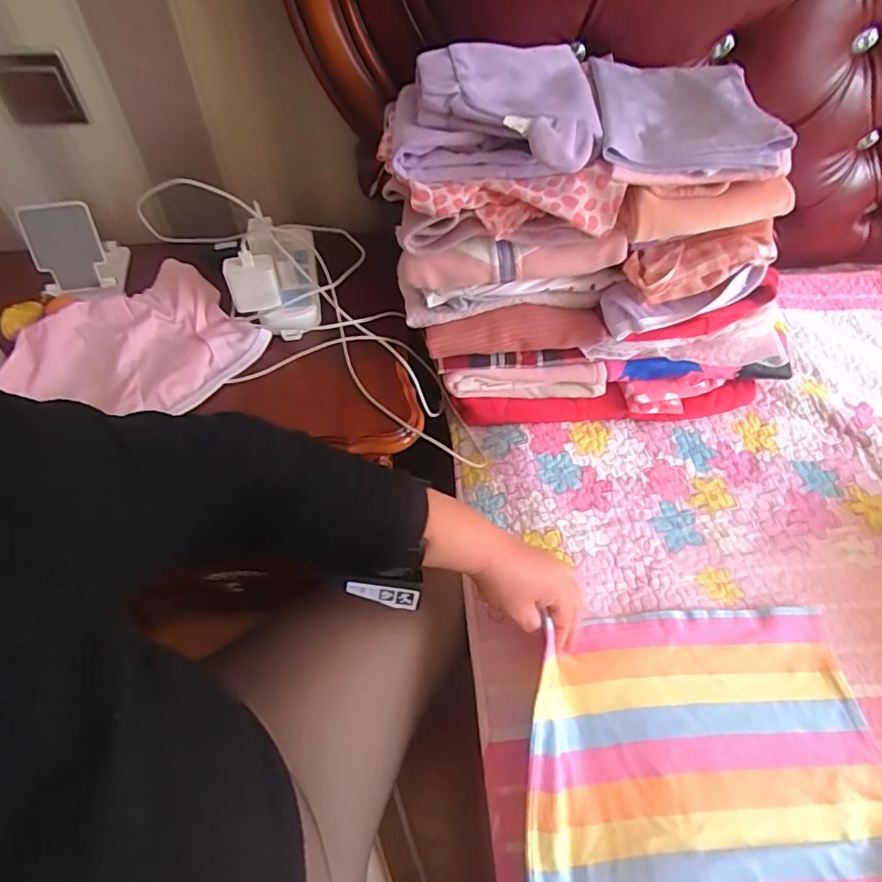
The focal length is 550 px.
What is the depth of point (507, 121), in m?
0.487
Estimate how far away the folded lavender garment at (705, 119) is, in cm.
52.9
